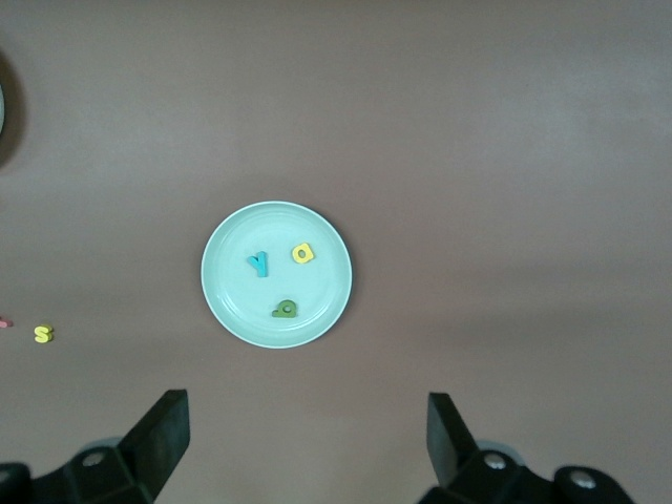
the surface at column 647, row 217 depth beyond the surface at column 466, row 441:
16.6 in
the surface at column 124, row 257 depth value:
22.1 in
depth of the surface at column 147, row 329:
22.7 in
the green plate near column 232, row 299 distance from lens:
22.0 in
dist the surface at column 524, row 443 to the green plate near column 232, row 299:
18.7 in
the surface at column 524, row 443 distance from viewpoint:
23.4 in
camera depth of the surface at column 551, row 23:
19.7 in
